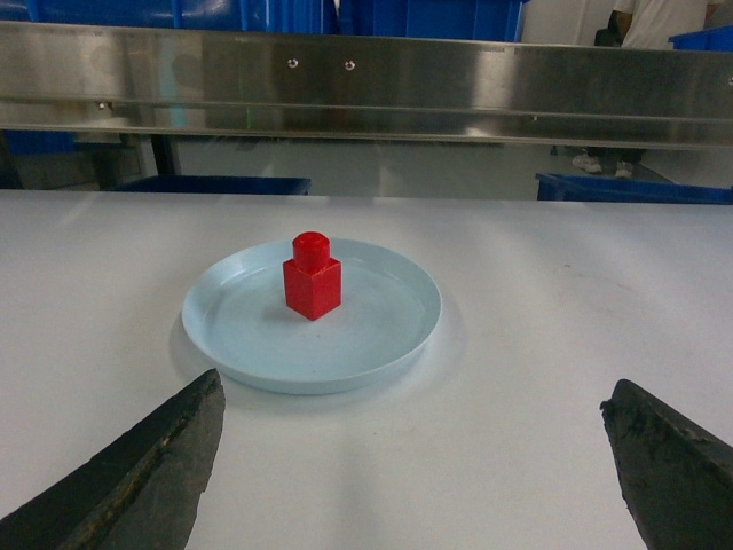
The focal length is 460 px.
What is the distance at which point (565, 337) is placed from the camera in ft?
1.15

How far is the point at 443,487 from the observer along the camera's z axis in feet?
0.78

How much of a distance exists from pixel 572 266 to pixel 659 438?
1.288 ft

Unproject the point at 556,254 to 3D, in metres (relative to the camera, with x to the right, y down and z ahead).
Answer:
(0.182, -0.033, 0.465)

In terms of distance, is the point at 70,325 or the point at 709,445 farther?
the point at 70,325

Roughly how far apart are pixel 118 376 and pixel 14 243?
255 millimetres

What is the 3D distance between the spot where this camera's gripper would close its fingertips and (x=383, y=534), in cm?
15.0

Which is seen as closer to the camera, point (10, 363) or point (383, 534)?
point (383, 534)

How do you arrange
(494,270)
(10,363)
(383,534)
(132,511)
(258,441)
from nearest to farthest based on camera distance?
1. (132,511)
2. (383,534)
3. (258,441)
4. (10,363)
5. (494,270)

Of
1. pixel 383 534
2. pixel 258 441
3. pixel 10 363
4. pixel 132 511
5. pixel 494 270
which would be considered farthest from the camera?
pixel 494 270

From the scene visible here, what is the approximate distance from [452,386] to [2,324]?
32.7 centimetres

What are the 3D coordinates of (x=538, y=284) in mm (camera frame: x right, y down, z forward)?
(146, -2, 413)

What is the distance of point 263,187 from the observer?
3.362 feet

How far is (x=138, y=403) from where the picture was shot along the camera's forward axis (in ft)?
0.90

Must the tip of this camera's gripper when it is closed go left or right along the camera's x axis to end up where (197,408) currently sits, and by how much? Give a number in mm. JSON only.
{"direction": "left", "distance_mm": 42}

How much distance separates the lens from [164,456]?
0.07 m

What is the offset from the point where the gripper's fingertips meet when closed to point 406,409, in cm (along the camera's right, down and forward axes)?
(0.9, 5.2, 17.8)

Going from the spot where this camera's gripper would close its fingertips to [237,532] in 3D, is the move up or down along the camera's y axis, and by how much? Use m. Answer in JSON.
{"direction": "down", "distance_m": 0.093}

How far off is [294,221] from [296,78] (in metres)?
0.15

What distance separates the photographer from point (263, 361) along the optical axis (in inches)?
11.97

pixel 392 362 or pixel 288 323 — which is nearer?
pixel 392 362

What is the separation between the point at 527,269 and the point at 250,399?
28.2 centimetres

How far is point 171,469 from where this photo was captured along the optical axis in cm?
7.7

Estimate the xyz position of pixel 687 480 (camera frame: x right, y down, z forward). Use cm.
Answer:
(5.3, 3.3, 7.7)

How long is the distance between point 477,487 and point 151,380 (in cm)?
20.7

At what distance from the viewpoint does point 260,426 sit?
0.27m

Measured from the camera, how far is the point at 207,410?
8.8 cm
